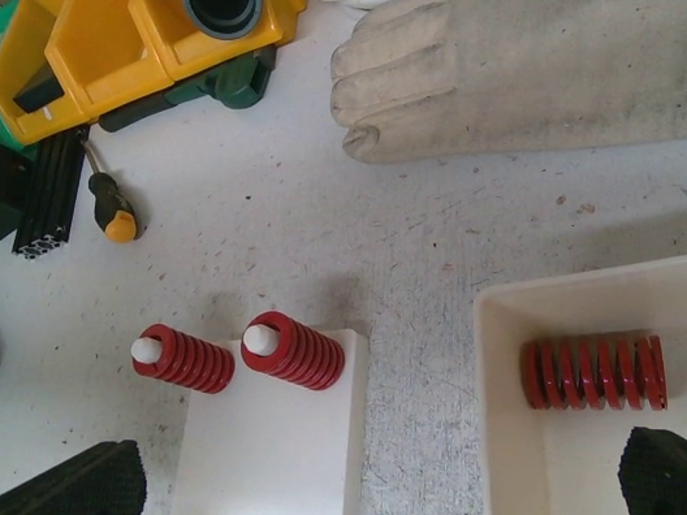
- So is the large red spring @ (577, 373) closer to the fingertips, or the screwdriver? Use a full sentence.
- Between the screwdriver and the large red spring @ (577, 373), the end-of-arm tool is nearest to the large red spring.
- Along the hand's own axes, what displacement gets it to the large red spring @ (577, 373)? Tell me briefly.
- It's 0.083 m right, 0.052 m down and 0.099 m forward.
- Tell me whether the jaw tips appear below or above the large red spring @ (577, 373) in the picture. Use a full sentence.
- In the picture, the jaw tips are below the large red spring @ (577, 373).
